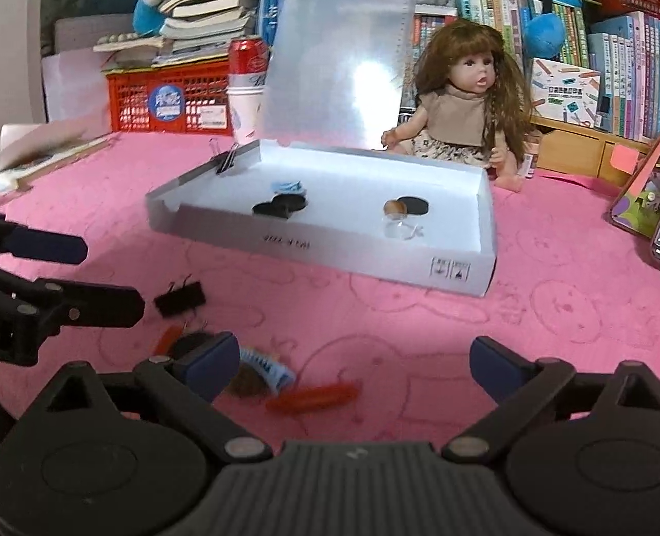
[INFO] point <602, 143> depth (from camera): 48 cm
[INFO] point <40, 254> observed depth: 17 cm
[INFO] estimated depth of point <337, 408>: 18 cm
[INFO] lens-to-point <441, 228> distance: 35 cm
